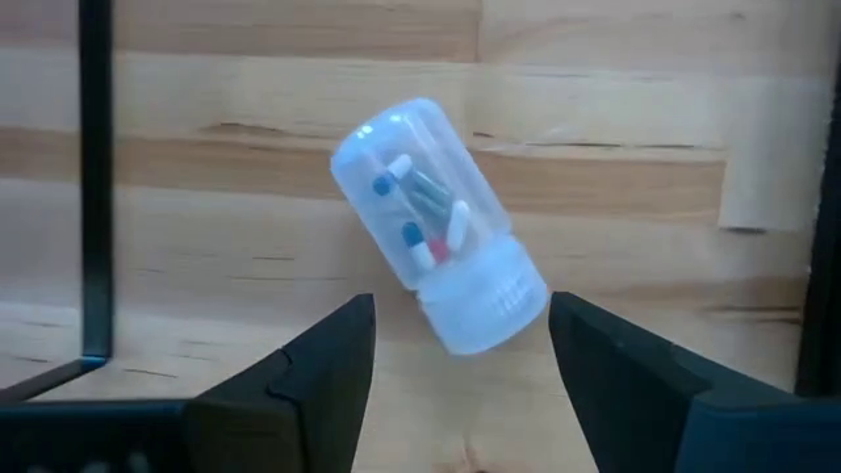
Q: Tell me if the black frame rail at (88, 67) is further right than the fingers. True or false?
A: False
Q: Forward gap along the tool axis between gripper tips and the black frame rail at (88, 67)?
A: Estimated 60 millimeters.
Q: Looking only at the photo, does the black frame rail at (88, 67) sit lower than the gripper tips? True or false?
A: False.
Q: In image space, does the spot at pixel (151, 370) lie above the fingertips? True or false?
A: False.
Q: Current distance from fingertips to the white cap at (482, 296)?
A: It's 8 millimeters.
